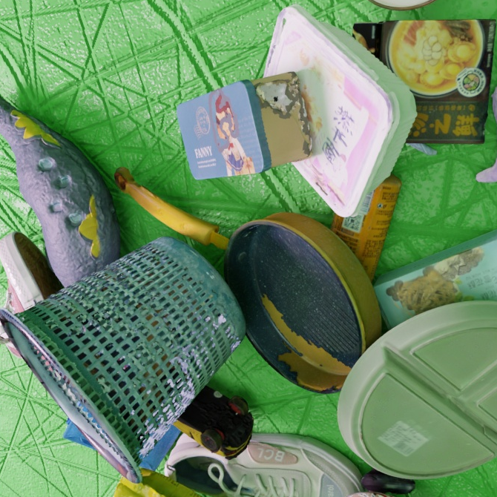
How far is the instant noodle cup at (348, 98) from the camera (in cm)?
63.6
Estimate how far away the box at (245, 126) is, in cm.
68.7
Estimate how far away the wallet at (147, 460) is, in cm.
85.7
